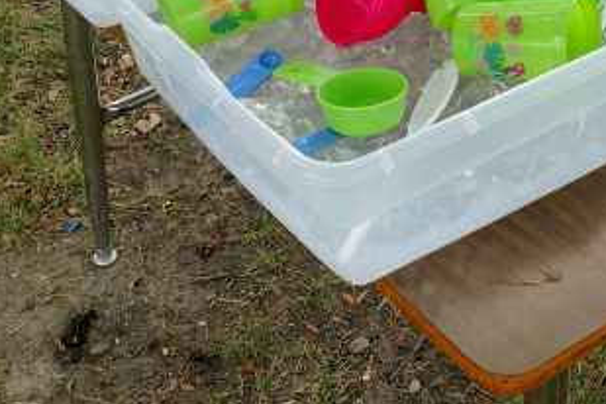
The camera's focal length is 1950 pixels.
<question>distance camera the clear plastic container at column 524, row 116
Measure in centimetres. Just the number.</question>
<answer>151.8</answer>
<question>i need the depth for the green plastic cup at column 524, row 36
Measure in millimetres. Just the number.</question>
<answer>1585</answer>
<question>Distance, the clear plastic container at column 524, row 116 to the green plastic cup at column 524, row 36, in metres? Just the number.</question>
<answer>0.093</answer>
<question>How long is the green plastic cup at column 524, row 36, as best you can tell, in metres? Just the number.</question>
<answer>0.121</answer>
